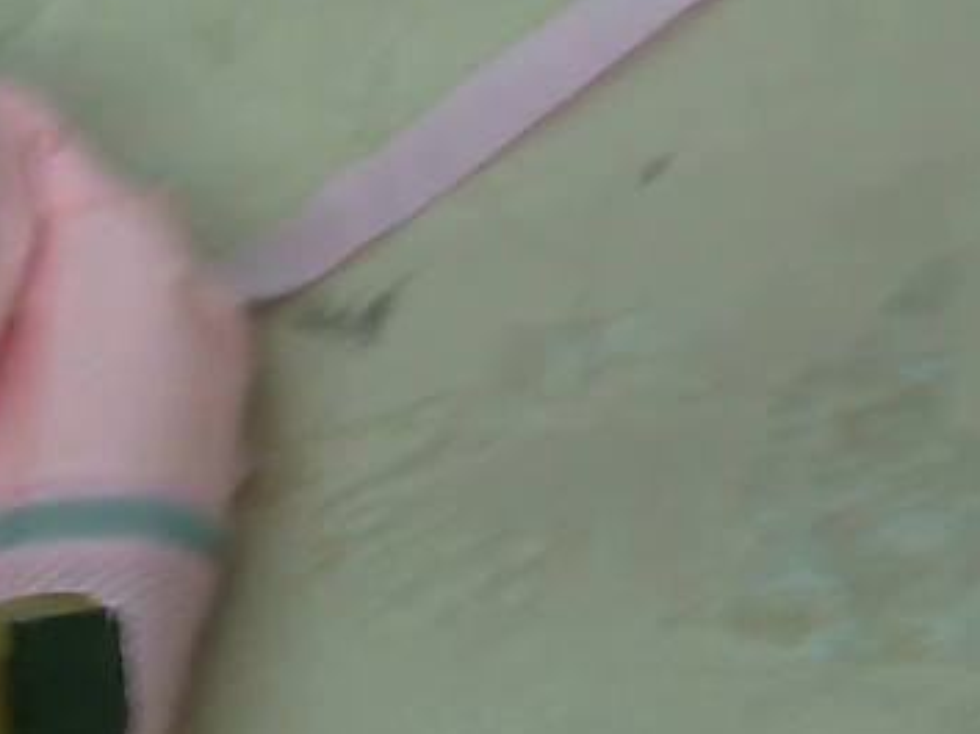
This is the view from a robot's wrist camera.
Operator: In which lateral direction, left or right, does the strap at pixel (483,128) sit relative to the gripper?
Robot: left
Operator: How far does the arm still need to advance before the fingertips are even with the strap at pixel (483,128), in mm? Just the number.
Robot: 258
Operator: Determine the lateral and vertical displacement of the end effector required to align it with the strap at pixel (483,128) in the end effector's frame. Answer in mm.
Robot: left 50, then down 47
